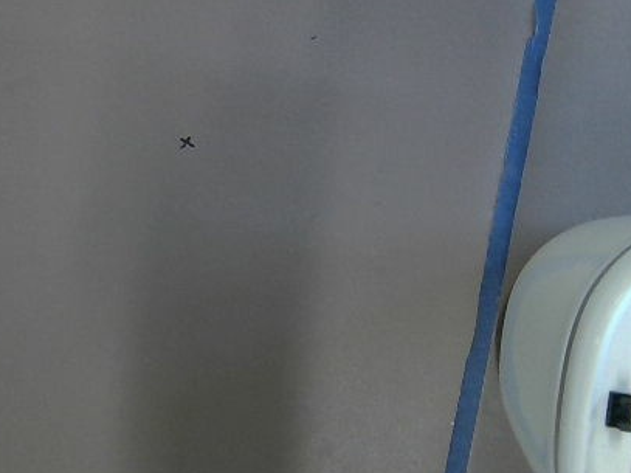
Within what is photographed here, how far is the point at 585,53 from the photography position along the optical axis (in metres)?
0.361

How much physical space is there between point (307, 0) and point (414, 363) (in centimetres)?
19.4

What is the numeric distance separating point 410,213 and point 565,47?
0.111 m

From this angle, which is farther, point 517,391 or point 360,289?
point 360,289

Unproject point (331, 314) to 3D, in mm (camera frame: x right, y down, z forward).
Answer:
(8, 40, 375)

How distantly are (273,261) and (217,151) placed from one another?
0.065m

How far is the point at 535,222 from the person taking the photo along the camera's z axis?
14.47 inches

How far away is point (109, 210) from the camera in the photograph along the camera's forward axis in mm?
378

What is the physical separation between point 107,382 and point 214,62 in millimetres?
181

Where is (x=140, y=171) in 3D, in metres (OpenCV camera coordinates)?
(-0.094, -0.035, 0.376)

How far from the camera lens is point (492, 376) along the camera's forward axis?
374 mm

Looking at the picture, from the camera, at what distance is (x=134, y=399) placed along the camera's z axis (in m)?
0.383

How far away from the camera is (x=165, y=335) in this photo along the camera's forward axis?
381 millimetres

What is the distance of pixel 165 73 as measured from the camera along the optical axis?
37.2 cm

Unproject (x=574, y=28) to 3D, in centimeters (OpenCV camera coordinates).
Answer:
(12.7, -10.2, 36.1)

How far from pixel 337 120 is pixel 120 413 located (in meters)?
0.195

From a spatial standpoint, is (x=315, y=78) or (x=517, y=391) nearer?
(x=517, y=391)

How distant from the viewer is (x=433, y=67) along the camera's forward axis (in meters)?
0.365

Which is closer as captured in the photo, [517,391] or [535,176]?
[517,391]

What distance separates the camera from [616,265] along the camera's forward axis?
9.37 inches

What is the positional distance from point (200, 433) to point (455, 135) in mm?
204
